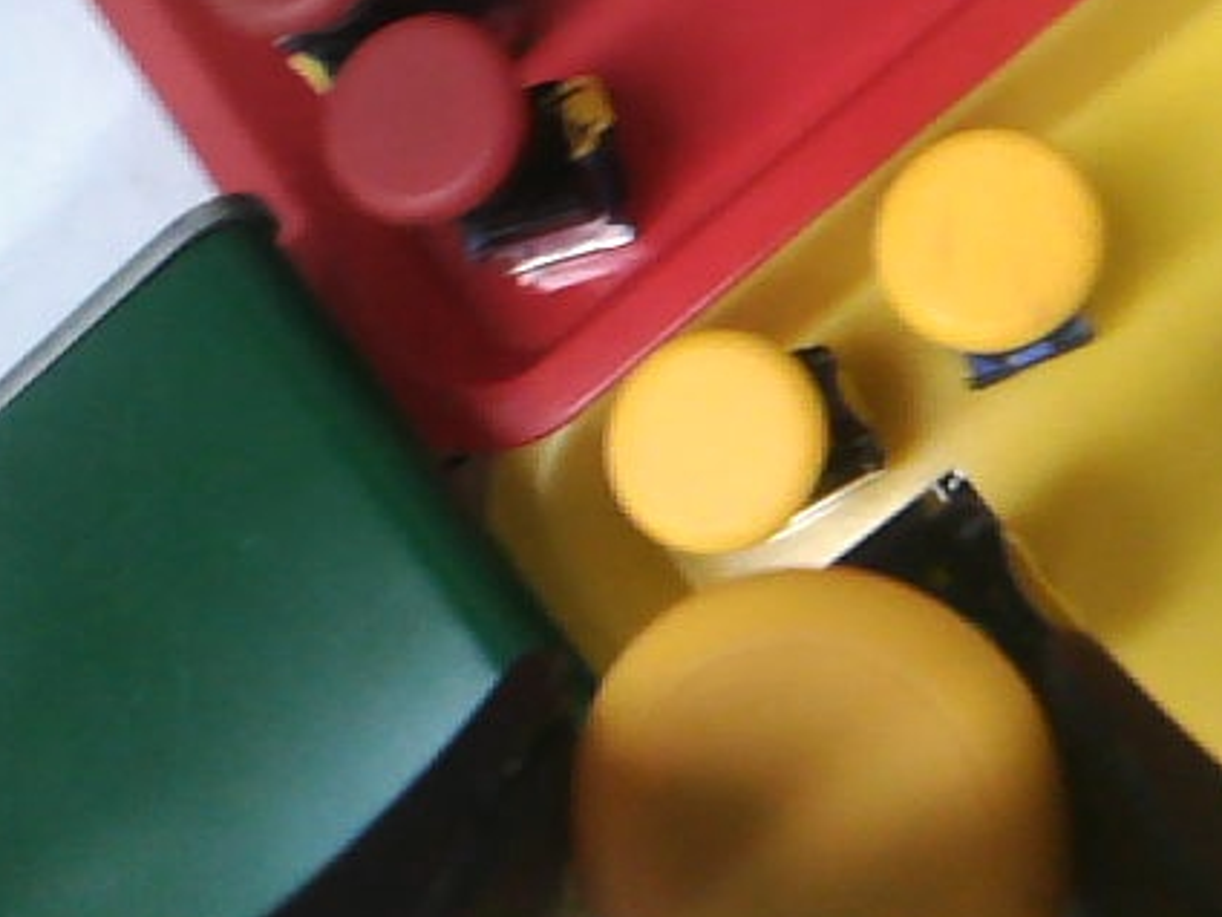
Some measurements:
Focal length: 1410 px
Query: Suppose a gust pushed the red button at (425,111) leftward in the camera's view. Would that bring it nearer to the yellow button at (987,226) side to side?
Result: no
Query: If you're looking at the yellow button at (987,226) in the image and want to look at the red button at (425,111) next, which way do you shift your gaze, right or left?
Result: left
